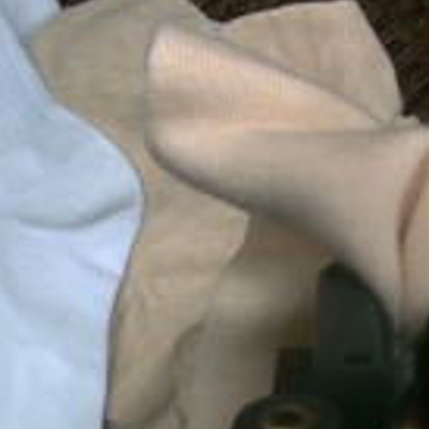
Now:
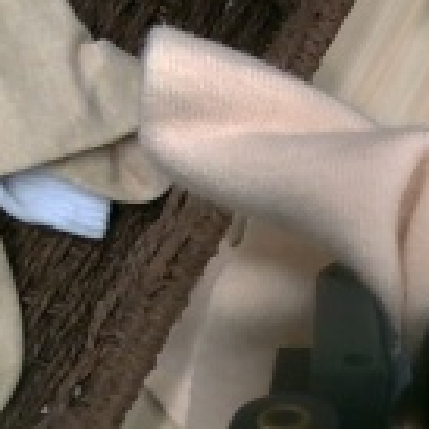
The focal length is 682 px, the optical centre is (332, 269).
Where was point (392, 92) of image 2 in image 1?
out of view
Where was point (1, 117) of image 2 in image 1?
hidden
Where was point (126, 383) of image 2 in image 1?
out of view
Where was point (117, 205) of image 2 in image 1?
hidden
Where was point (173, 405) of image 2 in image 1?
out of view
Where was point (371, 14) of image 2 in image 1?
out of view
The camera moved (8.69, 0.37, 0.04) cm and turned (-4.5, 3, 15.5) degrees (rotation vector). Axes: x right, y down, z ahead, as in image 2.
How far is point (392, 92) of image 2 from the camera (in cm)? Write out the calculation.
In image 1: out of view, so can't triangulate
Depth by eye: about 33.9 cm
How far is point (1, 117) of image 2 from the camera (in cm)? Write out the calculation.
In image 1: hidden, so can't triangulate
Depth by eye: about 24.9 cm
